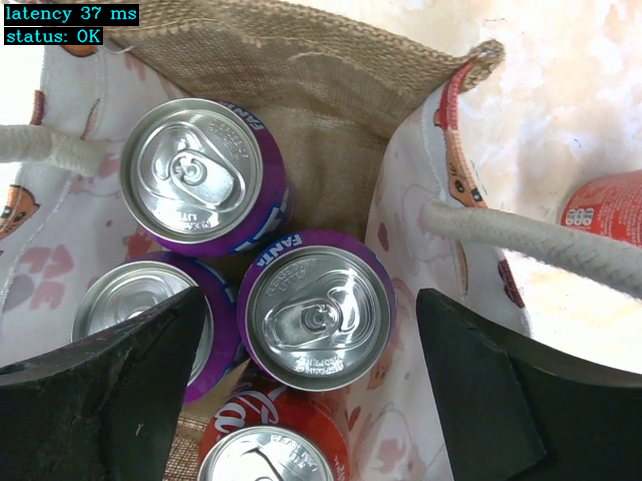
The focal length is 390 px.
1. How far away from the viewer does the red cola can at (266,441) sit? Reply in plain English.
The red cola can at (266,441) sits about 15.0 cm away.
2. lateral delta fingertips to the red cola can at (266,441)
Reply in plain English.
That's 1.7 cm to the left.
